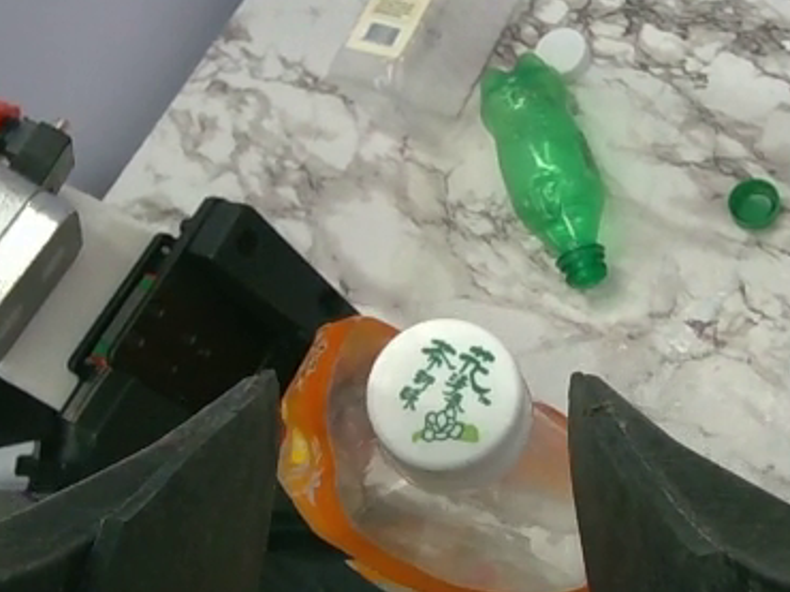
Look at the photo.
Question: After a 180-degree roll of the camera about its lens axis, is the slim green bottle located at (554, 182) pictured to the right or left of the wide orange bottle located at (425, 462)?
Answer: Left.

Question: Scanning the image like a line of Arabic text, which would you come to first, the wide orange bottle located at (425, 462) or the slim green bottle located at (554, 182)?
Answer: The slim green bottle.

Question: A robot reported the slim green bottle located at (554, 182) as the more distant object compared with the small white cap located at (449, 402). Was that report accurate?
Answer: Yes.

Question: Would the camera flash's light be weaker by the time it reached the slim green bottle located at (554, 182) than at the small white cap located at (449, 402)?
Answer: Yes.

